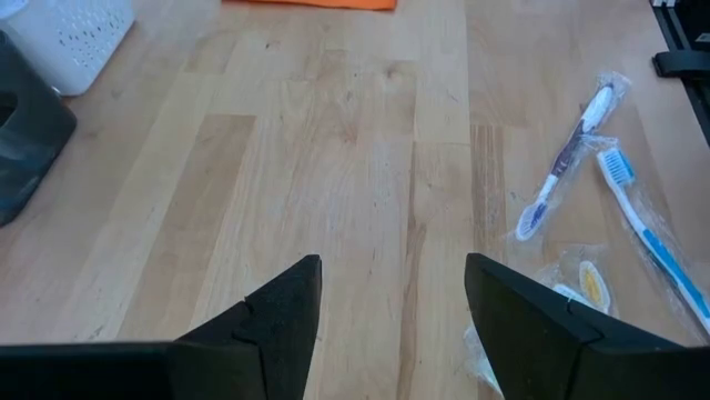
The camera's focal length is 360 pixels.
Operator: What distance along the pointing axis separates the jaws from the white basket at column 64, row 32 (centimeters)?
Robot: Something like 24 cm.
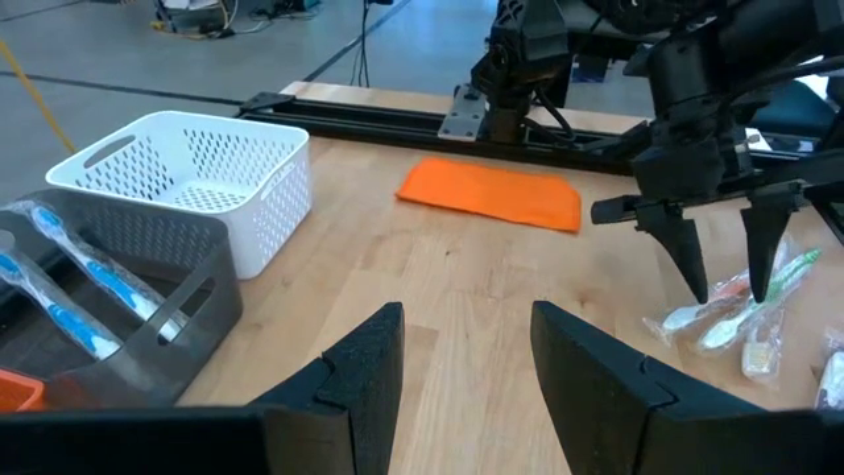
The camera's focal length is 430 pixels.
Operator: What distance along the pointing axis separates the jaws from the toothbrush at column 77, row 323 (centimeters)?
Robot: Something like 17 cm.
